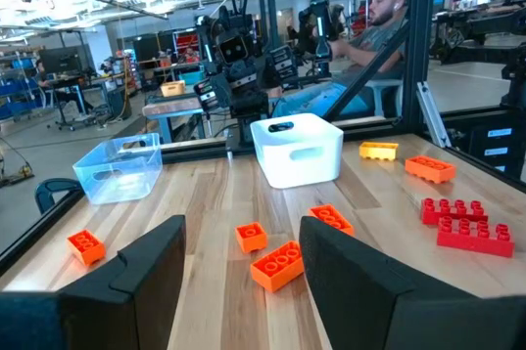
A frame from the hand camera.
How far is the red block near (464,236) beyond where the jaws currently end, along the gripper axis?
20.9 cm.

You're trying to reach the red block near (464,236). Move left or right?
Right.

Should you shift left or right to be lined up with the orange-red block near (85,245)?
Left.

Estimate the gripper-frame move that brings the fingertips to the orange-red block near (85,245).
19.9 cm to the left / 18.7 cm down / 28.7 cm forward.

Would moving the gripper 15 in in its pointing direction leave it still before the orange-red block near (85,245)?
No.

